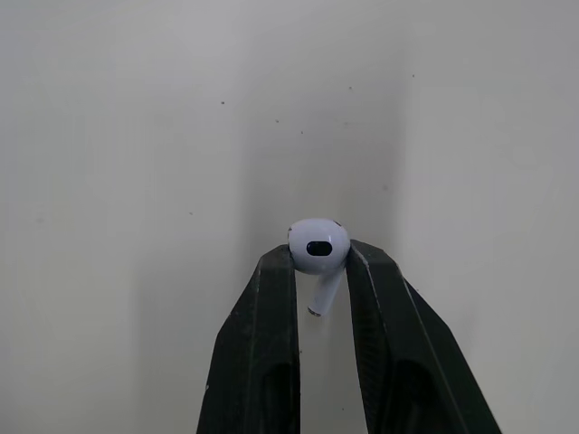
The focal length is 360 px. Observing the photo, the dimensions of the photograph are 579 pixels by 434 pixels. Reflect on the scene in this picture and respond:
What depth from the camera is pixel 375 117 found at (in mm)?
113

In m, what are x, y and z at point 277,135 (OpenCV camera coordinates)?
(-0.004, -0.026, 0.110)

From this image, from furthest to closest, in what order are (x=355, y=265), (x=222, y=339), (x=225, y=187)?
(x=225, y=187), (x=355, y=265), (x=222, y=339)

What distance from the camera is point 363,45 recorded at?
0.354 feet

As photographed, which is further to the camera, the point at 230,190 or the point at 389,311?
the point at 230,190

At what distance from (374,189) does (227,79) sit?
0.058 metres

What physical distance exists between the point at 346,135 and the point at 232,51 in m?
0.042

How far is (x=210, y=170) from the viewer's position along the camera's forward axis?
11.0 centimetres

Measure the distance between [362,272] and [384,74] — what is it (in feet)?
0.218

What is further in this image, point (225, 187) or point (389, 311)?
point (225, 187)

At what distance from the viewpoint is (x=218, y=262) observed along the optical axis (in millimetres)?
117

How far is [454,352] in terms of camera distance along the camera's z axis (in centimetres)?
6.2

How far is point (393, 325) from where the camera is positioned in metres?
0.065

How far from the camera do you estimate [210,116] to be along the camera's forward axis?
0.350ft

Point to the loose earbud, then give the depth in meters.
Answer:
[318, 242], 0.093 meters

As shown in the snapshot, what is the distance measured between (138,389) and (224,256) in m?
0.057

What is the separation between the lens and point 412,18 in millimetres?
108

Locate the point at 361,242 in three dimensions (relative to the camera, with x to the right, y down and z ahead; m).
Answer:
(0.019, 0.007, 0.098)
